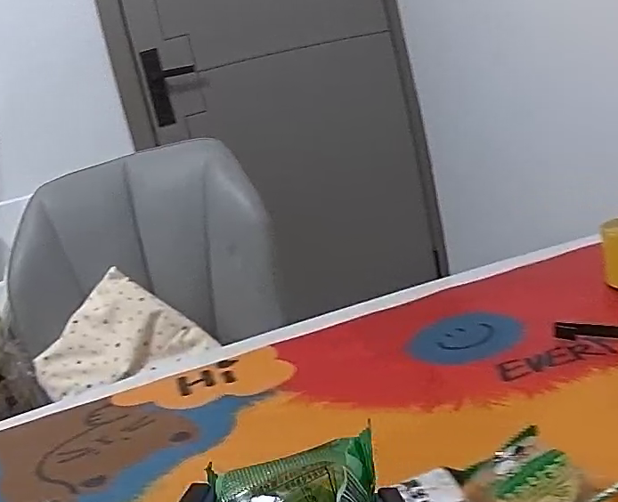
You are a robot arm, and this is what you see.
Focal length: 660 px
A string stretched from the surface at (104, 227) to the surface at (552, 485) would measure 991mm.
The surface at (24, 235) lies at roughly 1103mm from the camera.
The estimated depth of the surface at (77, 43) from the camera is 1838mm.
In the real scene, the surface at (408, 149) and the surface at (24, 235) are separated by 1341mm, point to point.
